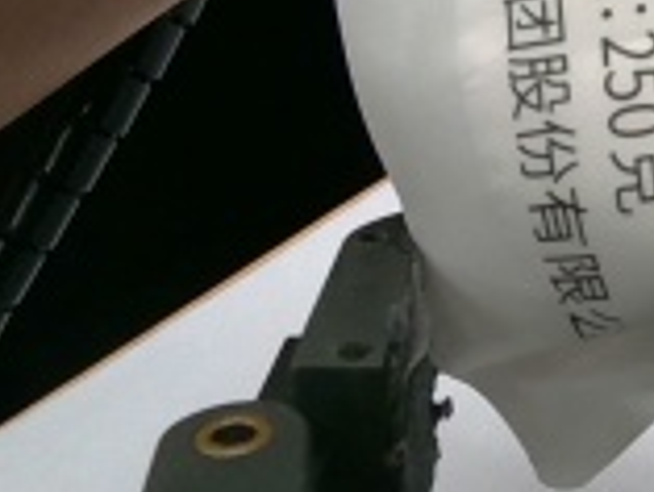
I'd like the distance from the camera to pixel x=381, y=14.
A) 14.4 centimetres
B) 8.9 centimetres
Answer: B) 8.9 centimetres
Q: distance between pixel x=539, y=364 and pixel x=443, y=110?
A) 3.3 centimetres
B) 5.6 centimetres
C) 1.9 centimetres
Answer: A) 3.3 centimetres
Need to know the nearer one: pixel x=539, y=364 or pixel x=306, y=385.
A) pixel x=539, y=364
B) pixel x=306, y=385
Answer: B) pixel x=306, y=385
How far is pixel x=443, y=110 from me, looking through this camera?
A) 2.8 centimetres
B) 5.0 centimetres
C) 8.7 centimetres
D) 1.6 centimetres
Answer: C) 8.7 centimetres
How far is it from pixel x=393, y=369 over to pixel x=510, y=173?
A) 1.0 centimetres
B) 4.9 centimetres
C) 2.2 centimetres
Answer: C) 2.2 centimetres
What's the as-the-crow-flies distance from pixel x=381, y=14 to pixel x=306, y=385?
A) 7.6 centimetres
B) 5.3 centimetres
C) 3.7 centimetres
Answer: C) 3.7 centimetres
